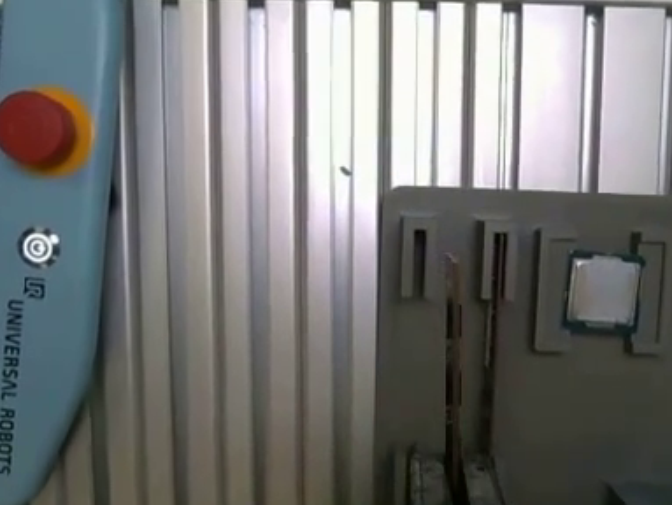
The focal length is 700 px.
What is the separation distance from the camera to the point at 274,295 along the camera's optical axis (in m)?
0.34

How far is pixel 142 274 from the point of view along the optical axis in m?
0.34

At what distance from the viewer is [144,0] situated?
1.096ft

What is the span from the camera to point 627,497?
31.3 cm

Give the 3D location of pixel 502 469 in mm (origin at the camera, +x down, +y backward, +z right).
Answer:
(104, -323, 80)

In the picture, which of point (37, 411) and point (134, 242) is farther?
point (134, 242)

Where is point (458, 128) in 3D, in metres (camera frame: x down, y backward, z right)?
(-0.059, -0.329, 0.059)

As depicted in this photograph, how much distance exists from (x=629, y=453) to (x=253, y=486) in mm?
187

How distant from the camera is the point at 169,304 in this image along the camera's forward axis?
1.123 feet

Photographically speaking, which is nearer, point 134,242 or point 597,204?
point 597,204

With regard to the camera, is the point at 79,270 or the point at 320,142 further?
the point at 320,142

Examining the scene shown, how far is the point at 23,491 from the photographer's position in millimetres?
318

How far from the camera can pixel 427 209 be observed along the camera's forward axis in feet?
1.06

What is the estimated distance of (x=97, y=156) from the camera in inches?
12.10

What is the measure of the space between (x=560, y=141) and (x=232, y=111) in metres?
0.16

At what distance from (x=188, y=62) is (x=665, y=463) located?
0.990 feet

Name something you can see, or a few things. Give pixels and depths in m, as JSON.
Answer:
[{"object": "square processor", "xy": [607, 291], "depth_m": 0.310}, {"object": "grey tray", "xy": [585, 426], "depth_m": 0.326}]

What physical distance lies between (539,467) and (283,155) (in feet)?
0.64
